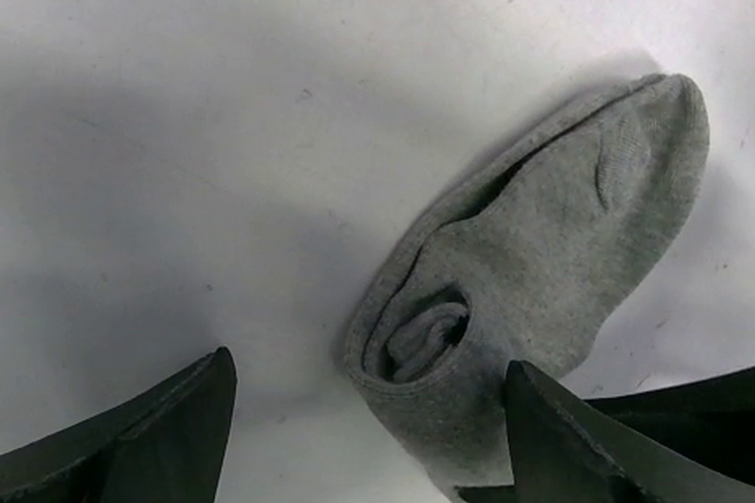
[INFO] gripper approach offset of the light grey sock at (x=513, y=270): 42 millimetres.
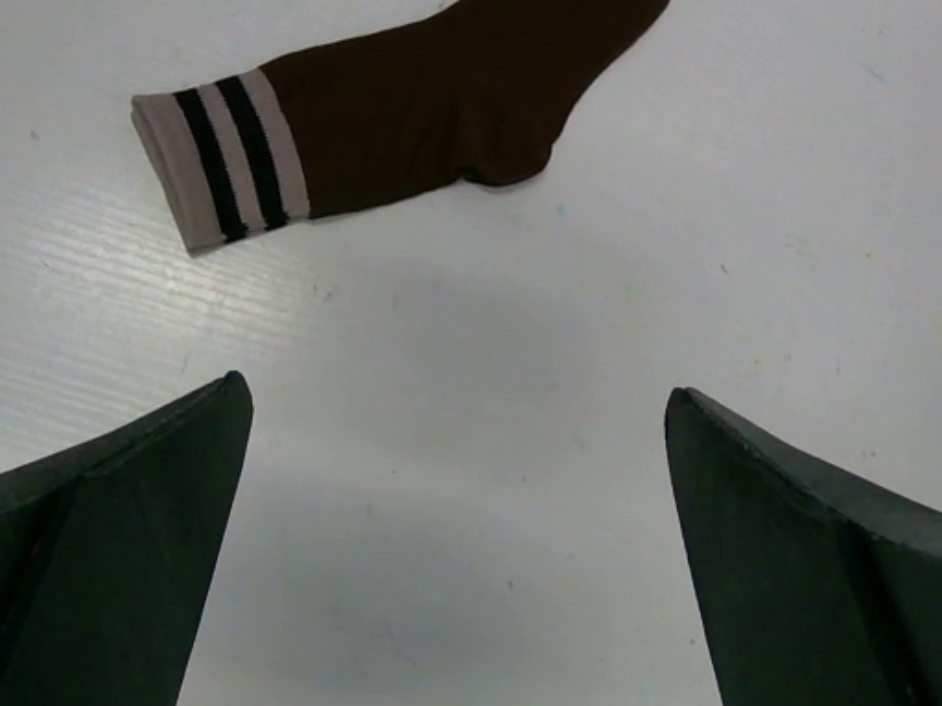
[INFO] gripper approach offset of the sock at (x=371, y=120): 208 millimetres.
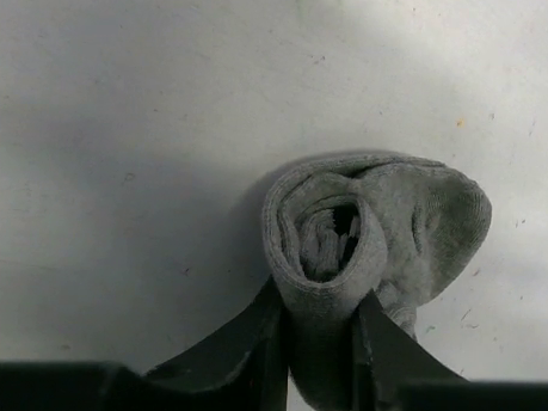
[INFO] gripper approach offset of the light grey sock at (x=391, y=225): 19 millimetres.
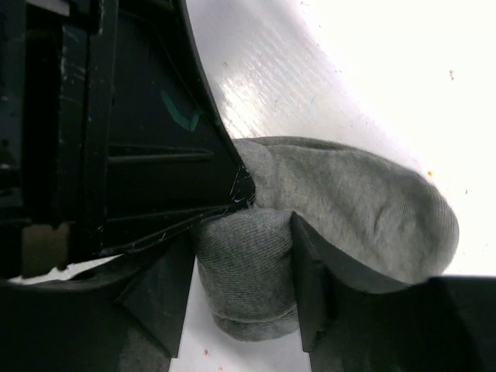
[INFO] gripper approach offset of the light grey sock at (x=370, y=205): 8 millimetres.
